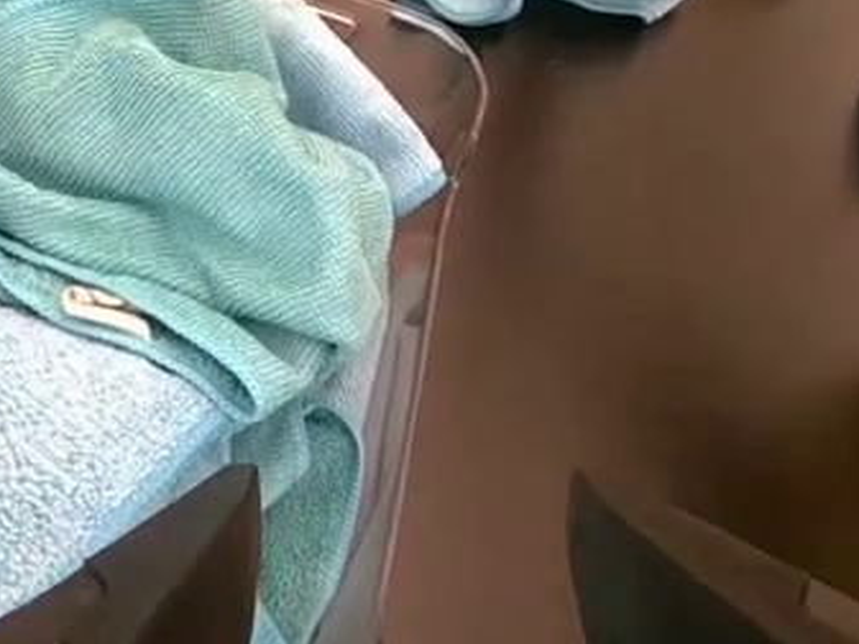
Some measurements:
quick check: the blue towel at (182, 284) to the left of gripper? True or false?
True
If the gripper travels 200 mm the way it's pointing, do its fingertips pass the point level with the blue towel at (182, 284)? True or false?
True
